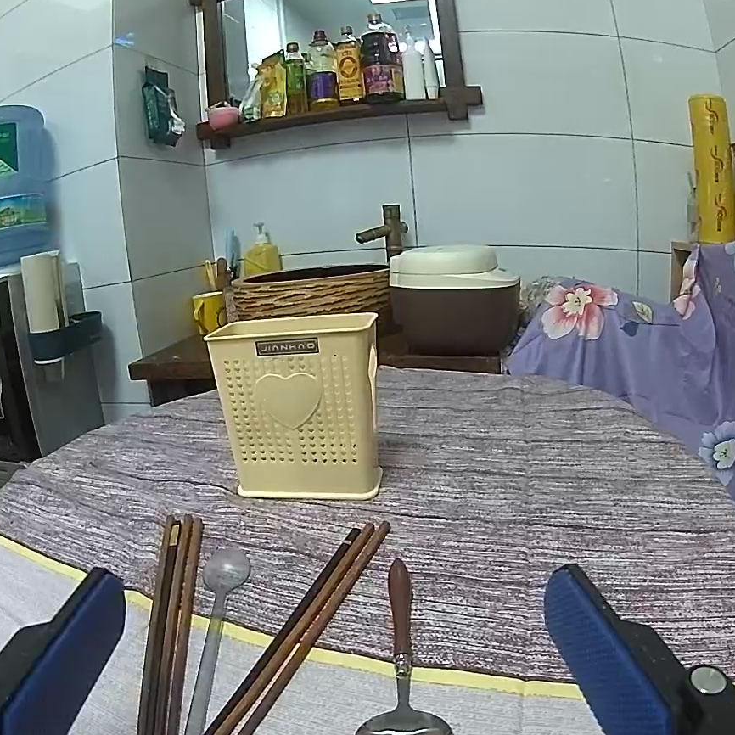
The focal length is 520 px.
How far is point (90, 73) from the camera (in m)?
0.943
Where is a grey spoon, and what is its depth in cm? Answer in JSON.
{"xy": [216, 628], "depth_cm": 31.2}
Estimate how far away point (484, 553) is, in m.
0.366
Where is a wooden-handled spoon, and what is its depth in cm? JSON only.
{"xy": [404, 688], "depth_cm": 25.7}
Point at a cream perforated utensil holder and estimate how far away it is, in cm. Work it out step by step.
Position in the image: (294, 416)
Opposite edges: (223, 410), (374, 405)
Span in the image = √((374 - 223)² + (410 - 405)²) = 151 px
Real span ≈ 13.5 cm
Distance from the camera = focal length × real span / span in the image = 520 × 13.5 / 151 = 46.5 cm
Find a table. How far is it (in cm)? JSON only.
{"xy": [546, 483], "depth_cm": 44.8}
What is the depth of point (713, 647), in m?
0.231
